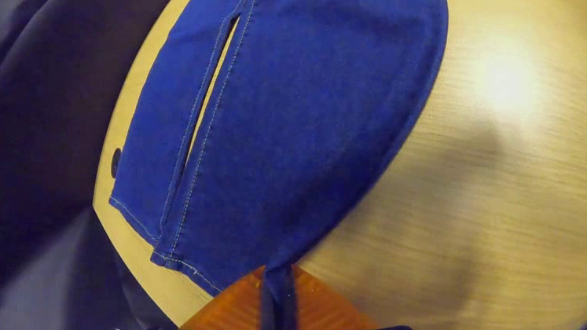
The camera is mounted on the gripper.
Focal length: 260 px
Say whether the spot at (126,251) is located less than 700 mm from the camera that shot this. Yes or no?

Yes.

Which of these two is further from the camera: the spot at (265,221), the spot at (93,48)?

The spot at (93,48).

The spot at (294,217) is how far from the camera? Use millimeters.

159 mm.

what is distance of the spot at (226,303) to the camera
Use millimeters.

91 mm.

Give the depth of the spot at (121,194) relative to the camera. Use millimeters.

315 mm.

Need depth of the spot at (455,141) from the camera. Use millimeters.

115 mm.

